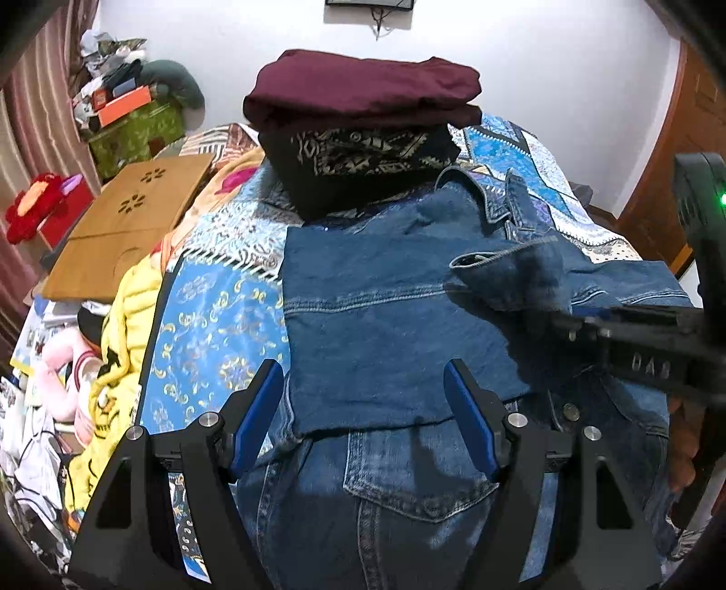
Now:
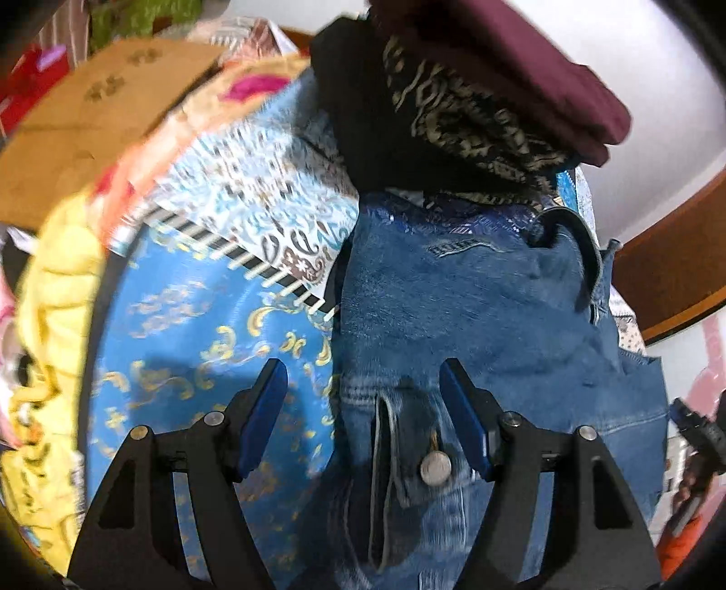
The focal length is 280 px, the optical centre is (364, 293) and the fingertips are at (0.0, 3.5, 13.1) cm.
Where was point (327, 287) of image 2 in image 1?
[280, 269]
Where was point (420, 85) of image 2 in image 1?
[304, 145]
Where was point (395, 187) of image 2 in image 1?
[333, 211]
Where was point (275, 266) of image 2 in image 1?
[246, 262]
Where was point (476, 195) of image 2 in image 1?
[398, 195]
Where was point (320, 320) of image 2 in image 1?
[274, 284]
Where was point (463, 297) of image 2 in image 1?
[361, 251]
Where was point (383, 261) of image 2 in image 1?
[301, 245]
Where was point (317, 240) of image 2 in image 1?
[269, 247]
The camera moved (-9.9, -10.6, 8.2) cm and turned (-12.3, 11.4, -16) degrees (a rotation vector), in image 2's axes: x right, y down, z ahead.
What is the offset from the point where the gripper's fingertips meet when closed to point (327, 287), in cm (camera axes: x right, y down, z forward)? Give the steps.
In image 1: (280, 269)
Lens distortion: small
With the camera's turn undone = (280, 269) rotated by (12.3, -11.4, 16) degrees = (229, 168)
Parallax in y = 168 − 287 = -119 px
Pixels from centre = 168 − 293 = -125 px
Depth = (focal length × move down − pixels from centre × move ahead) / parallax = (280 × (-10.6) − (-125) × 8.2) / (-119) = (-2968 − (-1025)) / (-119) = -1943 / (-119) = 16.3 cm
Right of the camera = (x − centre x) × depth / focal length = (327 − 364) × 16.3 / 280 = -2.2 cm
Down from the camera = (y − centre y) × depth / focal length = (287 − 293) × 16.3 / 280 = -0.3 cm
From the fingertips = (right, down, depth) − fingertips = (-2.2, -0.3, 16.3) − (0.0, 3.5, 13.1) = (-2.2, -3.8, 3.2) cm
If I closed now, would that point be between the fingertips? no
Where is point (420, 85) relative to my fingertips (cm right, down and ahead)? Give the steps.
In image 1: (304, 145)
Lens distortion: too large to triangulate
Estimated depth ≈ 14.6 cm
Right of the camera ≈ 3.8 cm
Down from the camera ≈ -13.9 cm
From the fingertips = (right, down, depth) − fingertips = (3.8, -13.9, 14.6) − (0.0, 3.5, 13.1) = (3.8, -17.4, 1.5) cm
If I closed now, would that point be between the fingertips? no
